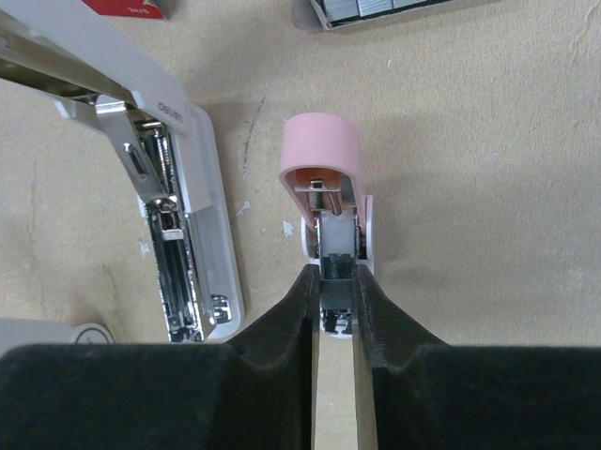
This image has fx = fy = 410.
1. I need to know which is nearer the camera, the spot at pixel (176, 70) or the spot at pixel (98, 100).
The spot at pixel (98, 100)
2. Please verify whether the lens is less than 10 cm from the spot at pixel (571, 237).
No
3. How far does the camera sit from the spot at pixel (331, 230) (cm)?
About 16.0 cm
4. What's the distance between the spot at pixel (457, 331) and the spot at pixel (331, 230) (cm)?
About 7.8 cm
